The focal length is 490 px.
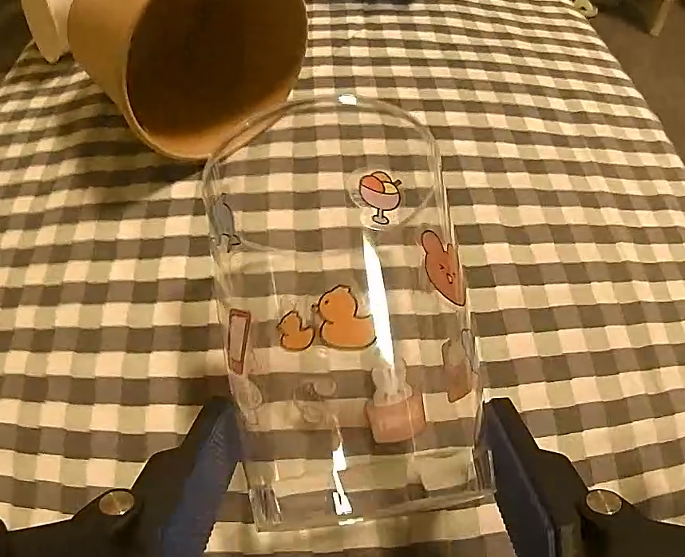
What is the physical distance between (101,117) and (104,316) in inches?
4.50

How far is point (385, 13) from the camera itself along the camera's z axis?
274 millimetres

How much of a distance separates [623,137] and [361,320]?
0.205 metres

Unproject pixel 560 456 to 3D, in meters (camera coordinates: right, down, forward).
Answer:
(0.042, 0.035, 0.085)

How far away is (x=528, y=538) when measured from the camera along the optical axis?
0.245 feet

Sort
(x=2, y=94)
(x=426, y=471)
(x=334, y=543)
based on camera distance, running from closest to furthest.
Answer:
(x=426, y=471), (x=334, y=543), (x=2, y=94)

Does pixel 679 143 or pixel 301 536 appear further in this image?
pixel 679 143

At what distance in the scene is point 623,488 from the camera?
0.440 feet

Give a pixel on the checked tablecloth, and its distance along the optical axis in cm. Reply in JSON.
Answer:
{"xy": [576, 231], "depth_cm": 18.9}

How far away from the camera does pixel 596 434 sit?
0.475 feet

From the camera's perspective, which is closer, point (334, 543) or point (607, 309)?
point (334, 543)

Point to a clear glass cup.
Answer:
(343, 311)

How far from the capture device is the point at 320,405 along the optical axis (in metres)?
0.102

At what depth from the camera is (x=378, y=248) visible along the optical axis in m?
0.106

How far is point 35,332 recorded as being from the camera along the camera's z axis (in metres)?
0.160

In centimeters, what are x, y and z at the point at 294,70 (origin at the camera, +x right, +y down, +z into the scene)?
(-2.2, -9.4, 20.8)

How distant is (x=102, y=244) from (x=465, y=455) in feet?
0.514

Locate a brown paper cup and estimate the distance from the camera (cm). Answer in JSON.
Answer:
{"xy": [192, 47], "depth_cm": 22.8}

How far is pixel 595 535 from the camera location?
0.212ft

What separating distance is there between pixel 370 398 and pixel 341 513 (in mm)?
27
